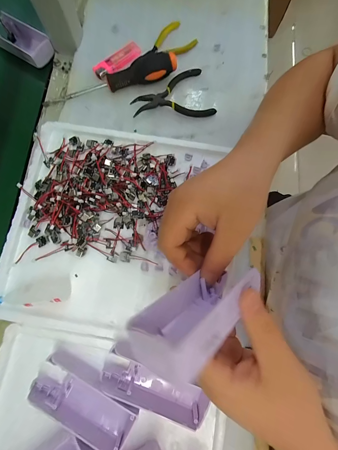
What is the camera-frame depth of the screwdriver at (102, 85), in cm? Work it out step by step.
Edges: (44, 107), (177, 55)
Real span parallel to the image plane: about 20.8 cm
Apparent span = sqrt((177 - 44)^2 + (107 - 55)^2) = 143 px
Focal length: about 220 px
Depth = focal length * real span / apparent span = 220 * 20.8 / 143 = 32.0 cm
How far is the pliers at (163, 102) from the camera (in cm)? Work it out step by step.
Edges: (133, 99), (200, 74)
Real span parallel to the image plane: about 10.5 cm
Apparent span = sqrt((200 - 133)^2 + (99 - 74)^2) = 72 px
Depth = focal length * real span / apparent span = 220 * 10.5 / 72 = 32.1 cm
